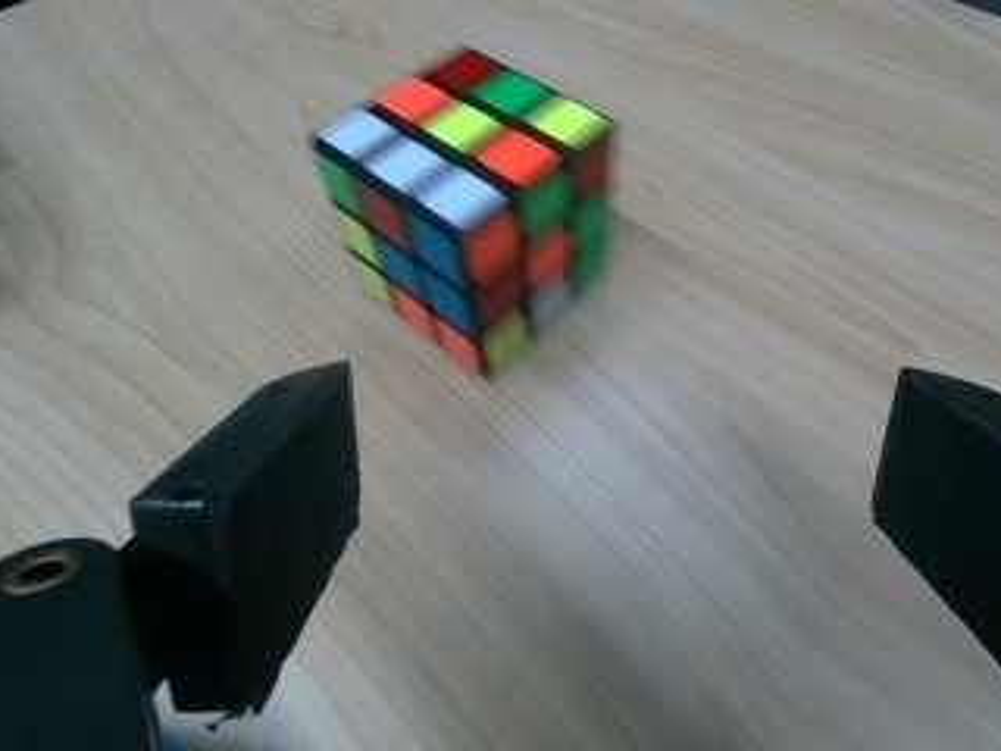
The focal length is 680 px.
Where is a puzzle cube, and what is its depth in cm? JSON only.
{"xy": [464, 164], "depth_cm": 16.3}
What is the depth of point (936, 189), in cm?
23.5
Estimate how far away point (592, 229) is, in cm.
19.5
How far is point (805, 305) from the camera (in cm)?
20.7
